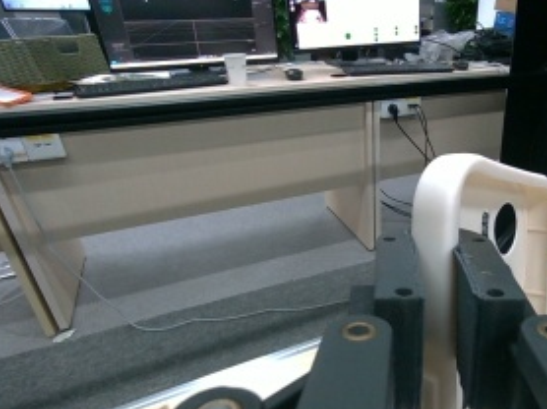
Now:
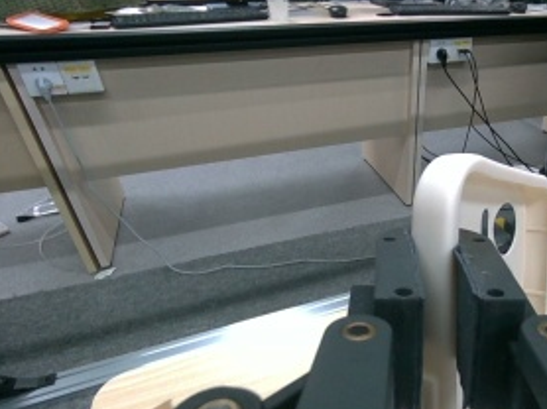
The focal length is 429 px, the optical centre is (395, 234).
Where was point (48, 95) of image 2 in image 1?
[8, 163]
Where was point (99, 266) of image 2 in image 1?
[58, 329]
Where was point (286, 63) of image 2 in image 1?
[246, 123]
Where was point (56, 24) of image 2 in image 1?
[19, 96]
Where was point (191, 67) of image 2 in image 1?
[154, 131]
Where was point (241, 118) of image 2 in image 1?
[203, 176]
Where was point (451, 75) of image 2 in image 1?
[403, 128]
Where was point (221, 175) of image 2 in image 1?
[185, 230]
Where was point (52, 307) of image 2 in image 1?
[4, 376]
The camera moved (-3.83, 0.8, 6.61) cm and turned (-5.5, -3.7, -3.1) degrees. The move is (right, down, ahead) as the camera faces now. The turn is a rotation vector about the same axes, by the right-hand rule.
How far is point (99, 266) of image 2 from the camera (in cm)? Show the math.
In image 1: (58, 329)
Lens distortion: small
Corrected for the turn = (58, 329) rotated by (5.5, 3.7, 3.1) degrees = (102, 267)
Parallax in x = 102 - 99 = 3 px, too small to triangulate
Depth ~ 147.4 cm
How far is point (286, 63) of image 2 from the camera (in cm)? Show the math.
In image 1: (246, 123)
Lens distortion: small
Corrected for the turn = (246, 123) rotated by (5.5, 3.7, 3.1) degrees = (280, 73)
Parallax in y = 73 - 63 = 10 px
Pixels from centre = 73 - 234 = -161 px
Depth = (focal length * move down - pixels from centre * move ahead) / parallax = (429 * 0.8 - (-161) * 6.61) / 10 = (343.2 - (-1064.21)) / 10 = 1407.41 / 10 = 140.7 cm
